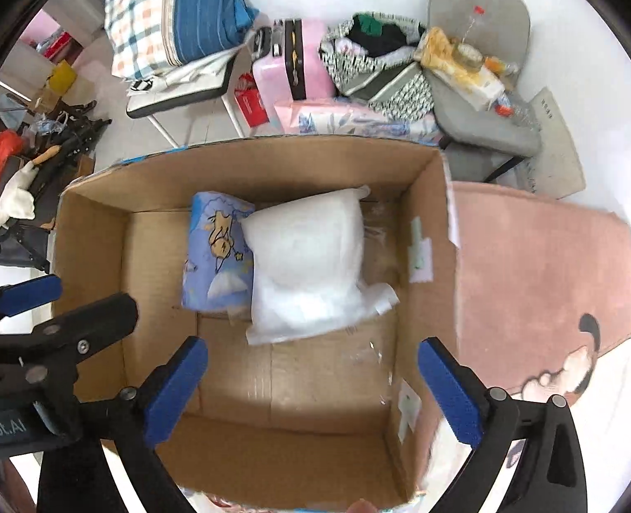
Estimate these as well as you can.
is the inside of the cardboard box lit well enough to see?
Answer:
yes, it's bright and clear
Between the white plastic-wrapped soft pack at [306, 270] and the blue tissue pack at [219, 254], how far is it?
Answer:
about 67 mm
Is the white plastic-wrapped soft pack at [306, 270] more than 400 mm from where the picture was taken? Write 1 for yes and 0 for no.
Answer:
0
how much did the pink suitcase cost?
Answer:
i can't tell its price from a photo.
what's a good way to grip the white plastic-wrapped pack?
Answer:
gently, around its middle
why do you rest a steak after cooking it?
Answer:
so the juices redistribute
